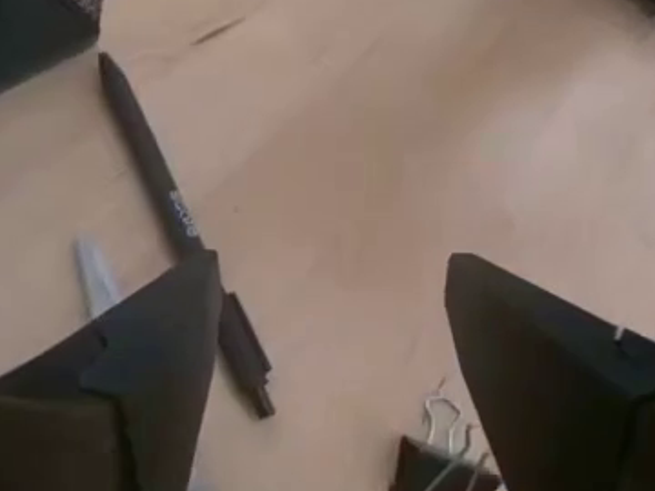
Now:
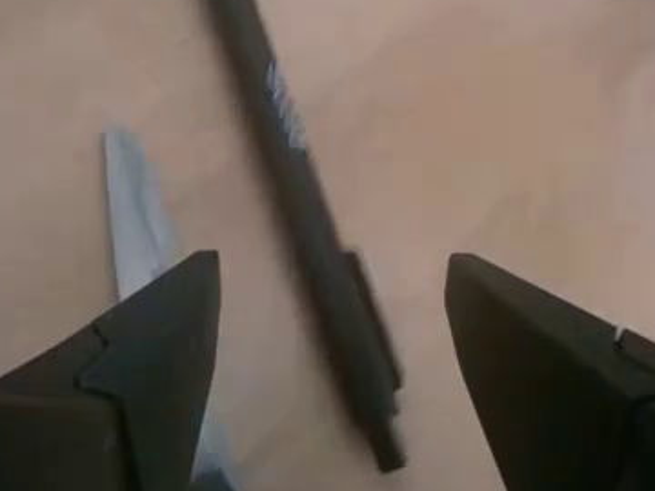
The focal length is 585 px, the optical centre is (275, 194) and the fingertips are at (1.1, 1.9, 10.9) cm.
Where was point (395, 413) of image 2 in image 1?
[265, 384]
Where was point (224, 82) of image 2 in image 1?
[143, 199]
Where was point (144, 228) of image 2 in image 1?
[106, 295]
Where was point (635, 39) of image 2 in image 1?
[410, 129]
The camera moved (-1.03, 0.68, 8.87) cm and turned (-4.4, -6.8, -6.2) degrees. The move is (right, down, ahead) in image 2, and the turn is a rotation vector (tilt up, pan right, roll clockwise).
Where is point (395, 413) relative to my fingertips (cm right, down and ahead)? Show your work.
In image 1: (265, 384)
Lens distortion: small
Corrected for the turn = (265, 384) rotated by (4.4, 6.8, 6.2) degrees = (316, 338)
Parallax in x = 316 - 395 = -79 px
Pixels from centre = 316 - 275 = 41 px
Depth = (focal length × move right - pixels from centre × move ahead) / parallax = (585 × (-1.03) - 41 × 8.87) / (-79) = (-602.55 - 363.67) / (-79) = -966.22 / (-79) = 12.2 cm
Right of the camera = (x - centre x) × depth / focal length = (395 - 275) × 12.2 / 585 = 2.5 cm
Down from the camera = (y - centre y) × depth / focal length = (413 - 194) × 12.2 / 585 = 4.6 cm
Offset = (right, down, depth) - fingertips = (2.5, 4.6, 12.2) - (1.1, 1.9, 10.9) = (1.4, 2.7, 1.3) cm
If I closed now, would that point be between the fingertips? no
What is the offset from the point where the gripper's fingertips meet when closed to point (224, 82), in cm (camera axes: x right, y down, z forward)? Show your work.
In image 1: (143, 199)
Lens distortion: small
Corrected for the turn = (143, 199) rotated by (4.4, 6.8, 6.2) degrees = (217, 144)
Parallax in y = 144 - 82 = 62 px
Pixels from centre = 144 - 194 = -50 px
Depth = (focal length × move down - pixels from centre × move ahead) / parallax = (585 × 0.68 - (-50) × 8.87) / 62 = (397.8 - (-443.5)) / 62 = 841.3 / 62 = 13.6 cm
Right of the camera = (x - centre x) × depth / focal length = (224 - 275) × 13.6 / 585 = -1.2 cm
Down from the camera = (y - centre y) × depth / focal length = (82 - 194) × 13.6 / 585 = -2.6 cm
Offset = (right, down, depth) - fingertips = (-1.2, -2.6, 13.6) - (1.1, 1.9, 10.9) = (-2.3, -4.5, 2.7) cm
If I closed now, would that point be between the fingertips? no
